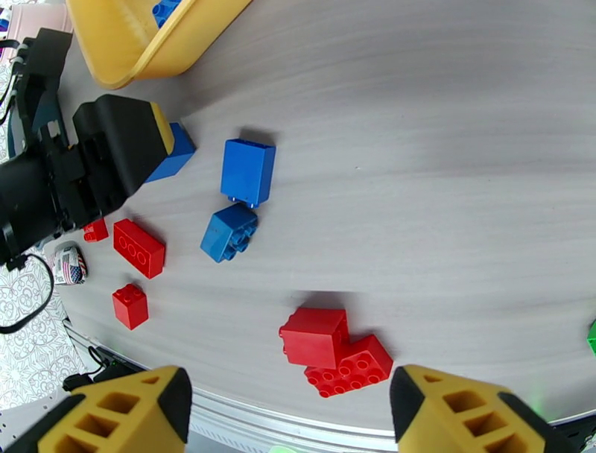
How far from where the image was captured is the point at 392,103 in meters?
0.162

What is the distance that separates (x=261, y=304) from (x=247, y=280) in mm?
23

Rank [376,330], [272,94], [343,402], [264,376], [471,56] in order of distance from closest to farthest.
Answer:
[471,56] < [272,94] < [376,330] < [343,402] < [264,376]

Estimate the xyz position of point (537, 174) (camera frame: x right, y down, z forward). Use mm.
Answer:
(140, -32, 134)

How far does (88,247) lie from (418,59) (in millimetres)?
445

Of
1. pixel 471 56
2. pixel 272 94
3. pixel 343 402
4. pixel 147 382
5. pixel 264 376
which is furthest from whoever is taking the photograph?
pixel 264 376

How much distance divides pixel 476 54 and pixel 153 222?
0.974ft

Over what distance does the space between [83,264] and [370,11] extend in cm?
47.0

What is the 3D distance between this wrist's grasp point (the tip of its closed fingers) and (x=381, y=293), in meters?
0.126

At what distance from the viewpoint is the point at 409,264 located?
0.617ft

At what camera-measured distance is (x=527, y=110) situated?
0.126m

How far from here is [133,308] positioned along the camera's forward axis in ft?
1.025

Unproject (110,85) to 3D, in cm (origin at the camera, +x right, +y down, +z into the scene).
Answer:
(-12.4, -9.7, 16.3)

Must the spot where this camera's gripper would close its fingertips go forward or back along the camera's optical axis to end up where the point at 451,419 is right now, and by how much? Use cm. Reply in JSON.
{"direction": "back", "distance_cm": 3.4}

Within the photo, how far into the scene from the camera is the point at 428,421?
62 millimetres

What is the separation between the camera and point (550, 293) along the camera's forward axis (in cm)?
14.7

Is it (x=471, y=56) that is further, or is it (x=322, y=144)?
(x=322, y=144)

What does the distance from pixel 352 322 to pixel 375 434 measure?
0.141 m

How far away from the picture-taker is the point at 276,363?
10.53 inches

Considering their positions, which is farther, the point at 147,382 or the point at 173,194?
the point at 173,194

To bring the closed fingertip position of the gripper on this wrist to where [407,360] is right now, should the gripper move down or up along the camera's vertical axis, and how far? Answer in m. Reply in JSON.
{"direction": "down", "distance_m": 0.048}

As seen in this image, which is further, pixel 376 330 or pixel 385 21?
pixel 376 330

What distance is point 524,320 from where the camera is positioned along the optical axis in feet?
0.527

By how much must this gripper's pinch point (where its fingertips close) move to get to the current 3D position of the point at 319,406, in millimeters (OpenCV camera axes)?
(22, 119, 174)

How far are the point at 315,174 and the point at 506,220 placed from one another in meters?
0.124

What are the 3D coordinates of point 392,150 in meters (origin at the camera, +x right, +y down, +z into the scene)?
(0.057, -0.046, 0.171)

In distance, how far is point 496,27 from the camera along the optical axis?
4.57 inches
